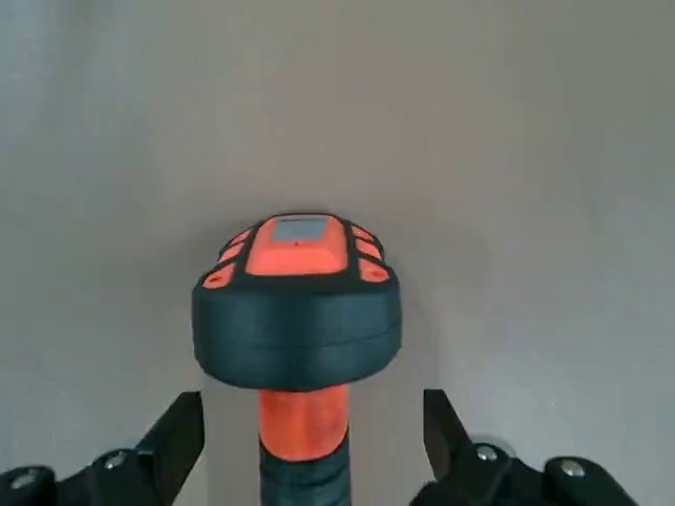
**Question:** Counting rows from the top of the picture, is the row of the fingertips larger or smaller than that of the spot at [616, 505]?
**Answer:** smaller

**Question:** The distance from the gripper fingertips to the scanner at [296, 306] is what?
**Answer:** approx 0.058 metres

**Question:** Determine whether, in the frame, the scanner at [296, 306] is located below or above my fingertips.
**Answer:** above

